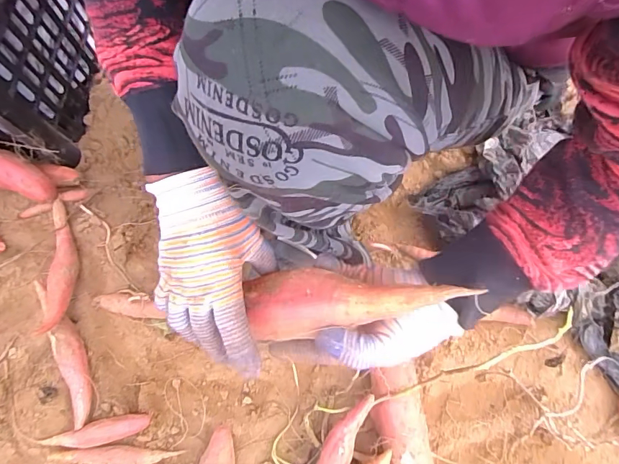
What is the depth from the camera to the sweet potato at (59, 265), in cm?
55.1
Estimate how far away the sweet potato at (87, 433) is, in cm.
49.9
